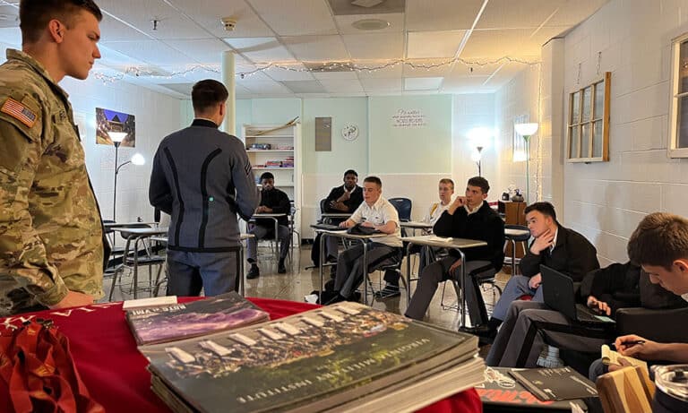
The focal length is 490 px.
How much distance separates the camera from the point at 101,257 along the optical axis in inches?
47.8

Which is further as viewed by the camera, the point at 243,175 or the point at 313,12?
the point at 313,12

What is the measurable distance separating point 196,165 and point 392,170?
687cm

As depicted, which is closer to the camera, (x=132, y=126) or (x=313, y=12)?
(x=313, y=12)

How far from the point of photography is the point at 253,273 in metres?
5.89

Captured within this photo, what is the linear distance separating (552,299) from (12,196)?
252cm

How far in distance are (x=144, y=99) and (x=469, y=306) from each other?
643cm

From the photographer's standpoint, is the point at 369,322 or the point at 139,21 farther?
the point at 139,21

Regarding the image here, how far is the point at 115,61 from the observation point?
240 inches

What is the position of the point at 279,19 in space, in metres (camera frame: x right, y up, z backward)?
(-0.60, 1.72, -4.49)

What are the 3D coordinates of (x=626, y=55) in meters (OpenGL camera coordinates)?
(2.12, 1.13, -3.67)

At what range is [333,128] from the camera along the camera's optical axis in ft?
29.6

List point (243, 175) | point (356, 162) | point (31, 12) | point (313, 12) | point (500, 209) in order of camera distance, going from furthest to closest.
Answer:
point (356, 162) → point (500, 209) → point (313, 12) → point (243, 175) → point (31, 12)

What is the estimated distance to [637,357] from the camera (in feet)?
5.88

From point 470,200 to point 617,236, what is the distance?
1163 millimetres

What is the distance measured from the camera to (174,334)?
62cm

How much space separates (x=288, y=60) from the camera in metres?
6.12

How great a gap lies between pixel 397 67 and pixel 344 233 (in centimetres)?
313

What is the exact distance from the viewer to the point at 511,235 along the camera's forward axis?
4.30 meters

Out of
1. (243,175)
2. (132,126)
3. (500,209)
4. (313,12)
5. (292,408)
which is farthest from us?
(132,126)

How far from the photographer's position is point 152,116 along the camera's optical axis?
820 centimetres

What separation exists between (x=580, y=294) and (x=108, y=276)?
17.0 ft

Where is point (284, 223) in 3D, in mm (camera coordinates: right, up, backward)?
(-819, -234, -6727)
